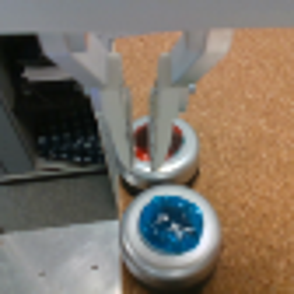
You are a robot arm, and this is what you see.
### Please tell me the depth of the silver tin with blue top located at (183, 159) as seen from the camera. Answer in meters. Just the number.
0.277

